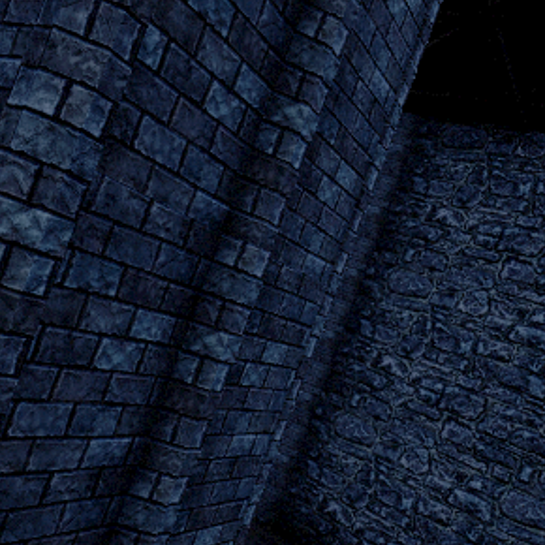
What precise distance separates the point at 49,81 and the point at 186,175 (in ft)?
3.06

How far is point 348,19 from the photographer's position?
3859 millimetres

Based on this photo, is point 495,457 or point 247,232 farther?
point 495,457

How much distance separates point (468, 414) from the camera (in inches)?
493

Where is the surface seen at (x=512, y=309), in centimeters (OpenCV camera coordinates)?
(468, 74, 1259)

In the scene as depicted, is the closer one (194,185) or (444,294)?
(194,185)

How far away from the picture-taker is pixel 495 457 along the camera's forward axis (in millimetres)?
12148

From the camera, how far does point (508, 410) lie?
1223 centimetres

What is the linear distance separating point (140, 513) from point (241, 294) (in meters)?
1.47

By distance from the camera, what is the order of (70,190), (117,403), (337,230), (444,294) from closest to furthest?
1. (70,190)
2. (117,403)
3. (337,230)
4. (444,294)

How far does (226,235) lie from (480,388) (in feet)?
33.6

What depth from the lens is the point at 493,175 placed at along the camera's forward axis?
13.3 m

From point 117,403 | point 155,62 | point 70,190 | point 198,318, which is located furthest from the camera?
point 198,318

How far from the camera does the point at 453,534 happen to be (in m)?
12.2

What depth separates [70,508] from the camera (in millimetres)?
3159

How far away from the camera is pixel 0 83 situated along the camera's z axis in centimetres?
324

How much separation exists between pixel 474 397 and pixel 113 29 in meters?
11.6

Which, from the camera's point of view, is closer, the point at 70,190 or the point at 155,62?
the point at 70,190

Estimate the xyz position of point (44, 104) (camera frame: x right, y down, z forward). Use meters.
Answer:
(-0.99, -0.72, 2.49)

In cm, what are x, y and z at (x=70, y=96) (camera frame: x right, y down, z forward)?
(-88, -76, 252)

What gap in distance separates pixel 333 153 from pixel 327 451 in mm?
10358

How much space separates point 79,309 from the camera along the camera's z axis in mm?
2826

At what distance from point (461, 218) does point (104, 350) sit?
1155cm
